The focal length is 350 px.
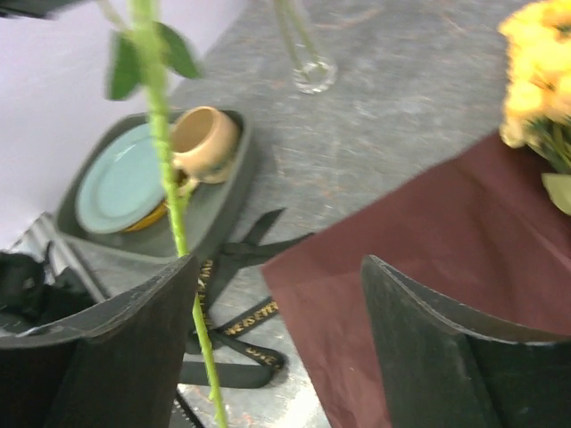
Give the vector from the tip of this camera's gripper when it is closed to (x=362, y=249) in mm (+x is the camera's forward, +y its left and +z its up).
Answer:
(232, -88, -17)

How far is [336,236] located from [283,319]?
0.358 ft

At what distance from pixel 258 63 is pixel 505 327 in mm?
674

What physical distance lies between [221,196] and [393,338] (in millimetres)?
355

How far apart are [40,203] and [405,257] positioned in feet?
2.414

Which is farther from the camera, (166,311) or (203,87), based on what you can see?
(203,87)

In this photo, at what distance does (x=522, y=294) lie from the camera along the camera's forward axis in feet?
1.009

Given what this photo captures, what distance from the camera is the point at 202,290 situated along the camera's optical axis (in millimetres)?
450

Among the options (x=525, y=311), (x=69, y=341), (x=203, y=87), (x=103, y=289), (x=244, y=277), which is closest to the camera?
(x=69, y=341)

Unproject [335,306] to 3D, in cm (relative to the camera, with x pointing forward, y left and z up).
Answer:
(36.6, -5.4, -9.6)

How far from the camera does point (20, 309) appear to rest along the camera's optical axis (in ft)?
1.390

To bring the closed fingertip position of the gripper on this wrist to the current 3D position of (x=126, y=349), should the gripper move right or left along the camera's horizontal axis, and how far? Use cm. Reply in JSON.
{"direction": "left", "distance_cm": 3.5}

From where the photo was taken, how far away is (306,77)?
1.790 ft

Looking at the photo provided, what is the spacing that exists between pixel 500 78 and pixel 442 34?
125mm

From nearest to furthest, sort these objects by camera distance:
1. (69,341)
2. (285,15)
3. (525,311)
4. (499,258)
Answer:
(69,341)
(525,311)
(499,258)
(285,15)

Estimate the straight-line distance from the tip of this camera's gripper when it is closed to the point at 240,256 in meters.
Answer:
0.316

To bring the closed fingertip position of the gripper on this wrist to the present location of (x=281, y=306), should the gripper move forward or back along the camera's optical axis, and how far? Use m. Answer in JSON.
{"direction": "forward", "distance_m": 0.235}

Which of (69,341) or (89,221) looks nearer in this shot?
(69,341)

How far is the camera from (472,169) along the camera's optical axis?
0.381 m

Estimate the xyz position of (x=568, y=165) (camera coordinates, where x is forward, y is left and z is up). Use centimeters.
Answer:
(32.4, -26.8, 4.7)

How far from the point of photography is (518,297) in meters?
0.308

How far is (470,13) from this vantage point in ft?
1.632

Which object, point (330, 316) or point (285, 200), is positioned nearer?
point (330, 316)

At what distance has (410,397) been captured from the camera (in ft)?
0.311

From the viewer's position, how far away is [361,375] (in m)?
0.329

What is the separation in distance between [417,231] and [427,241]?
0.015 m

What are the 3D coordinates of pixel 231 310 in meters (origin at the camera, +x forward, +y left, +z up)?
(0.429, 0.064, -0.118)
